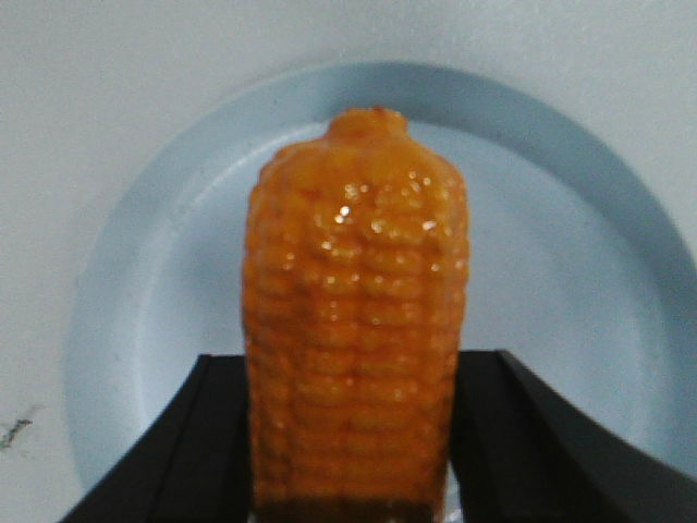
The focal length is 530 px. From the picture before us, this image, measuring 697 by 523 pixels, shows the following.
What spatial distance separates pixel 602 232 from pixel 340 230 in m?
0.108

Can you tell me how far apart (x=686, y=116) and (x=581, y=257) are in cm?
5.0

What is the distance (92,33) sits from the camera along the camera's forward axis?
180 mm

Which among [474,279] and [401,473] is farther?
[474,279]

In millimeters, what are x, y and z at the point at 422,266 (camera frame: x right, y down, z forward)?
(12, 3, 86)

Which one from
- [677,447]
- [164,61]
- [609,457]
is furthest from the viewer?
[164,61]

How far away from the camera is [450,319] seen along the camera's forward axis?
91mm

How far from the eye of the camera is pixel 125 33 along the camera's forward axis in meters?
0.179

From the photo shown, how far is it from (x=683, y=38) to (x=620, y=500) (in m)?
0.143

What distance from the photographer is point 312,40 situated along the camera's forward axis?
171mm

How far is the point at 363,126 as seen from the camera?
93 millimetres

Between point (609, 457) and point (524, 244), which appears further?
point (524, 244)

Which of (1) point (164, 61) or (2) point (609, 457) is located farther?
(1) point (164, 61)

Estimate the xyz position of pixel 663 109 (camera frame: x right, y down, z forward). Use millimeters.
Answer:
(93, -40, 157)

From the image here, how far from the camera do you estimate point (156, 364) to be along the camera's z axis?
0.578 feet

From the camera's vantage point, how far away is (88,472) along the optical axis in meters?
0.166

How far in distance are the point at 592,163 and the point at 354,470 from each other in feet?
0.385

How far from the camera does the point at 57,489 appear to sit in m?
0.181

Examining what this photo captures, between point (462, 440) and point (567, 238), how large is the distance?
8.6cm

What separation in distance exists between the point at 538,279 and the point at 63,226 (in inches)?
6.09

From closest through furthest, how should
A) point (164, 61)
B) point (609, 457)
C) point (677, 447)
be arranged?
point (609, 457), point (677, 447), point (164, 61)

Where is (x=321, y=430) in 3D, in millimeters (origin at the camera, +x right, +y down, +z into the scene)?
(-4, 29, 87)

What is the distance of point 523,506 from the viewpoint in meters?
0.076
